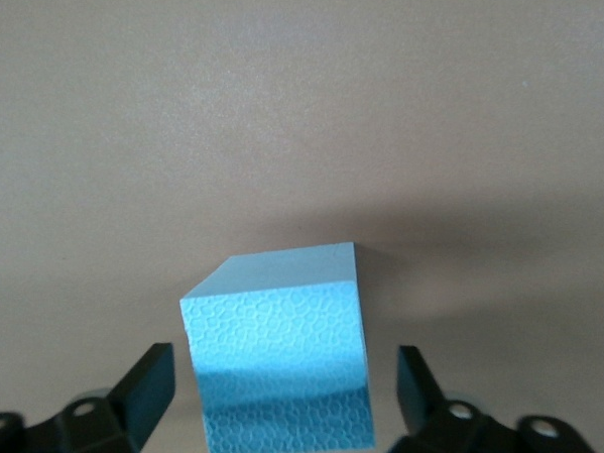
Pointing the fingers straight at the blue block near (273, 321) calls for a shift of zero centimetres to the left and three centimetres up.
